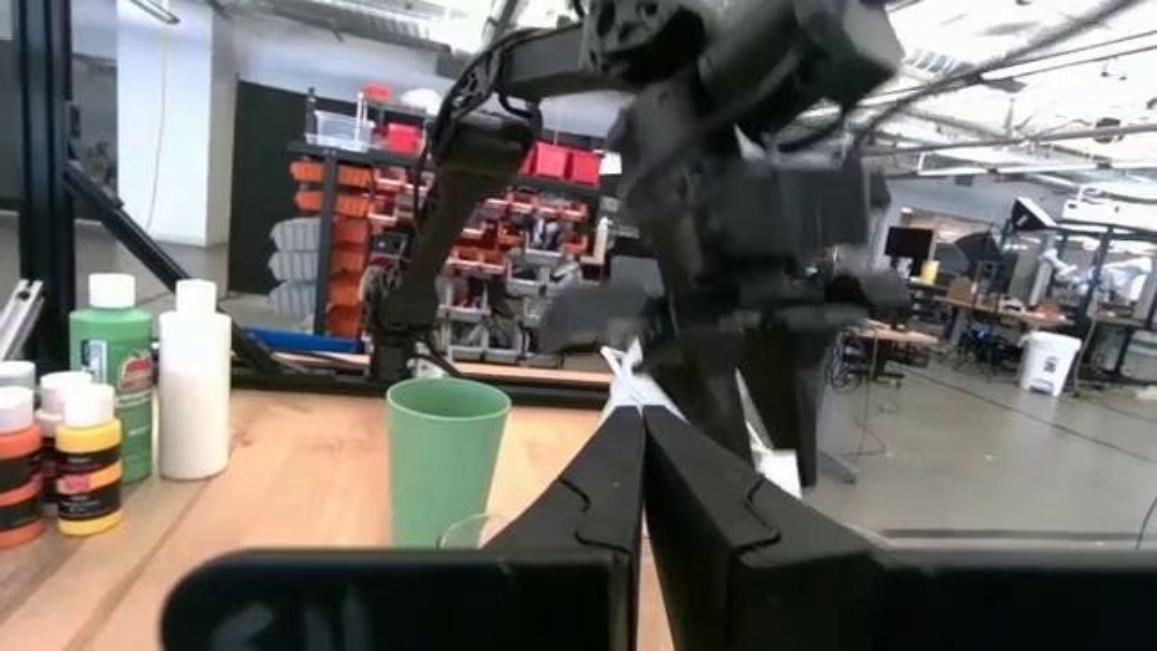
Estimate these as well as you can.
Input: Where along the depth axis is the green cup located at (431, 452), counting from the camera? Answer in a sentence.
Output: The z-distance from the camera to the green cup located at (431, 452) is 38.3 centimeters.
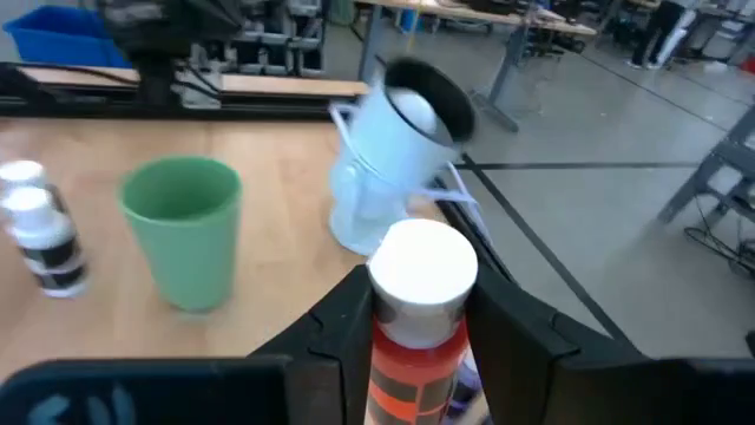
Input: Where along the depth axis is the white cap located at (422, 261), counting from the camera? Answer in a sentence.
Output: The z-distance from the camera to the white cap located at (422, 261) is 9.7 centimeters.
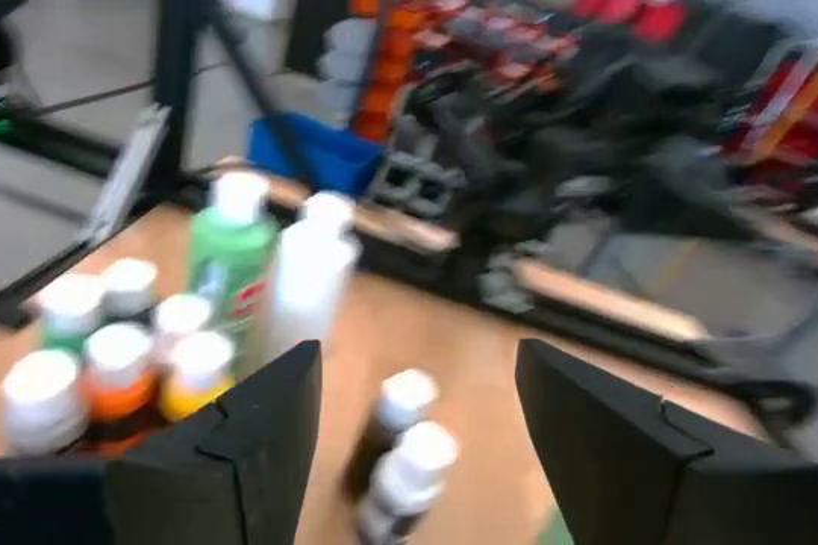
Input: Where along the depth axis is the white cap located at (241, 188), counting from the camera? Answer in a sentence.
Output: The z-distance from the camera to the white cap located at (241, 188) is 28.9 centimeters.
